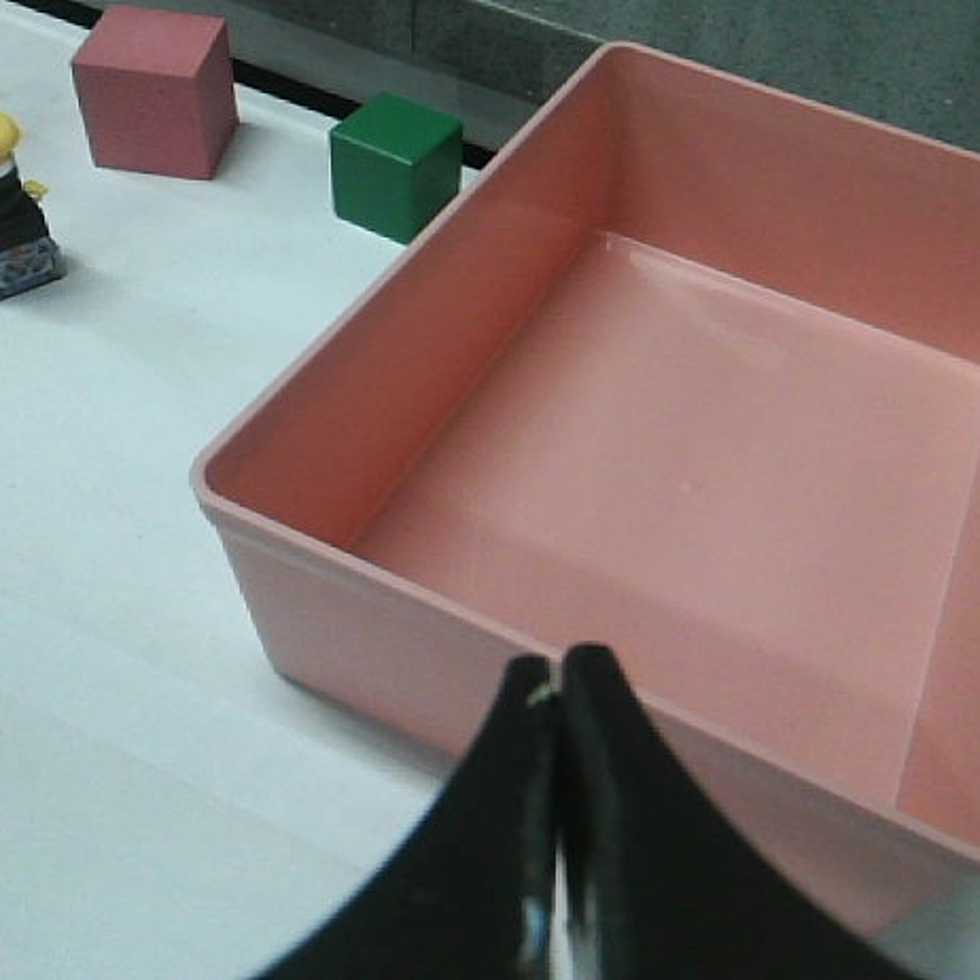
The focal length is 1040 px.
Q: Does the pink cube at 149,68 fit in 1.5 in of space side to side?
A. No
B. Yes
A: A
